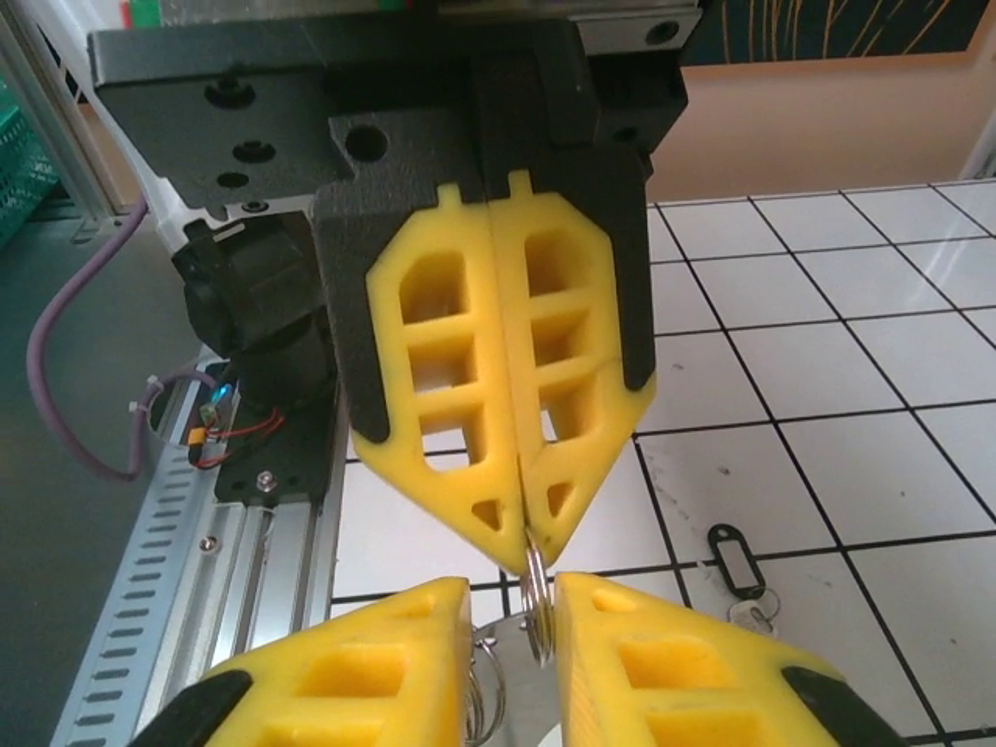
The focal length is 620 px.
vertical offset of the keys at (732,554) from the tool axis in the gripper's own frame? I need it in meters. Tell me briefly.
Go 0.18 meters down.
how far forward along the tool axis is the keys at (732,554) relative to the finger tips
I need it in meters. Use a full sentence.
Projected onto the approach axis, the distance from the fingertips to the keys at (732,554) comes to 0.21 meters.
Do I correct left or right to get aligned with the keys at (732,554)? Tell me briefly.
The keys at (732,554) lie to the gripper's right.
